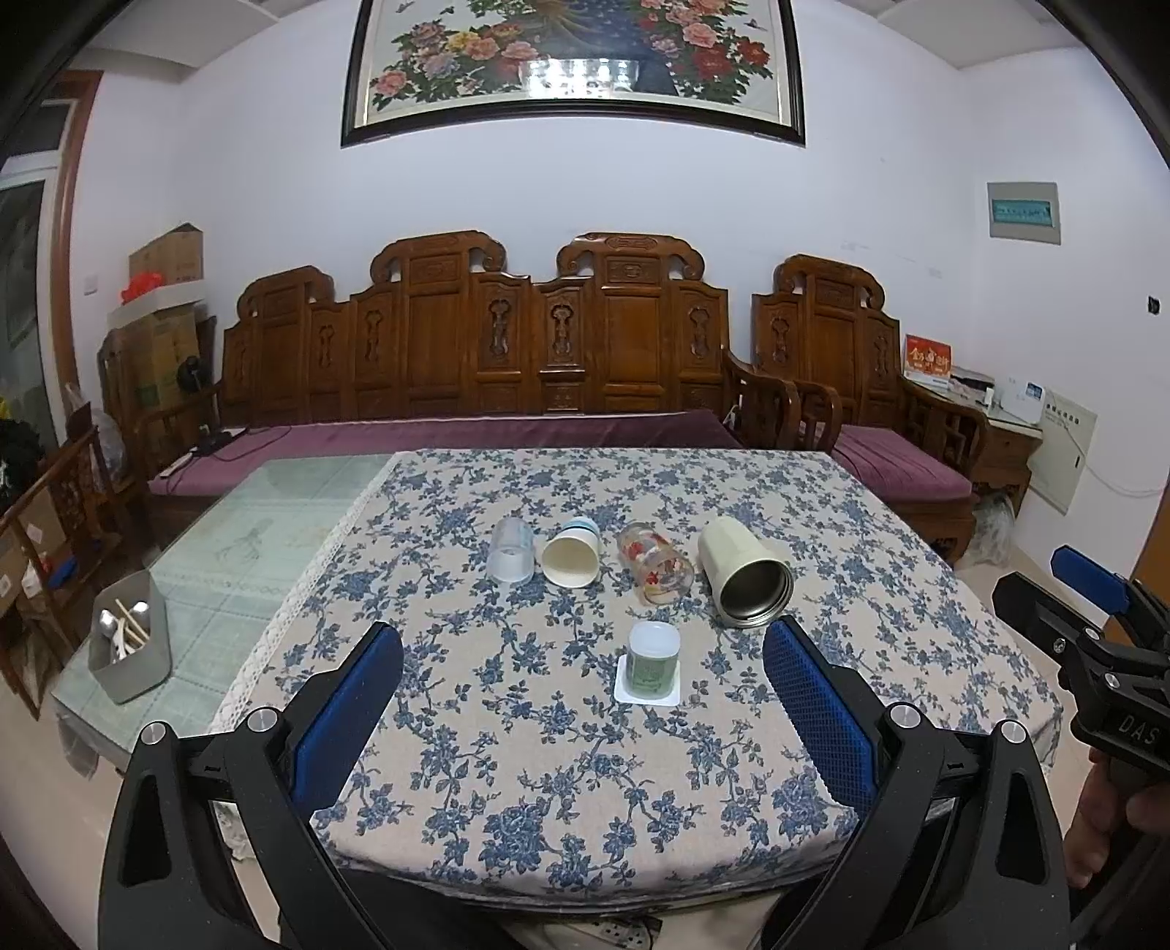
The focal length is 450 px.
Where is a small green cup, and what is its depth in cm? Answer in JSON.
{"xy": [653, 660], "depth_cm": 36.7}
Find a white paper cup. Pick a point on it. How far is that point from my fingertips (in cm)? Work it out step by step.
Where the fingertips would meet: pixel (583, 613), depth ~ 13.1 cm
White paper cup: pixel (572, 554), depth ~ 53.0 cm
Ahead = object depth - fingertip depth = 53.0 - 13.1 = 39.9 cm
Right of the fingertips ~ -1.3 cm
Down from the fingertips ~ 3.4 cm
Straight-line distance = sqrt(ahead**2 + right**2 + down**2) = sqrt(39.9**2 + (-1.3)**2 + 3.4**2) = 40.1 cm
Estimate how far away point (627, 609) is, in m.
0.51
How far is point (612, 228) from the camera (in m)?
1.40
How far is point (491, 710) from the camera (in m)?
0.38
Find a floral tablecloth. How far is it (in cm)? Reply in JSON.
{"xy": [586, 804], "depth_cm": 29.3}
